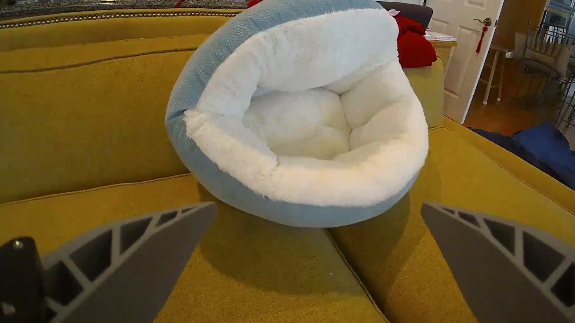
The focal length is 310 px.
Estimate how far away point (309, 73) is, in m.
0.488
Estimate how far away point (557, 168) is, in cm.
205.7
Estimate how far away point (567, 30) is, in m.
3.393
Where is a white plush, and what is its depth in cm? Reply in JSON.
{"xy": [311, 115], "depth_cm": 63.6}
